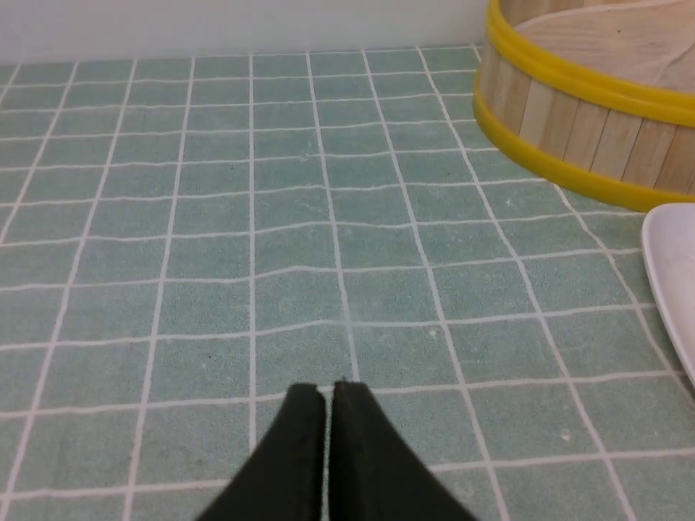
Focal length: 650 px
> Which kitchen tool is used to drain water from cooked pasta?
A colander
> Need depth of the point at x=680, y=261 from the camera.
33.7 cm
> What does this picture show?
It shows a mostly empty green gridded surface seen from above a dark gripper, with a round yellow-banded container and part of a white object on the right.
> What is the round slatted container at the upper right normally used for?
It is normally used for holding or storing things.
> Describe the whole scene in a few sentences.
A green surface marked with a grid of pale lines fills most of the view, with the dark tips of a gripper at the bottom. At the upper right is a round container with wooden-looking slatted sides and yellow bands, and part of a white rounded object shows below it at the right edge. A plain pale wall or panel runs along the top.
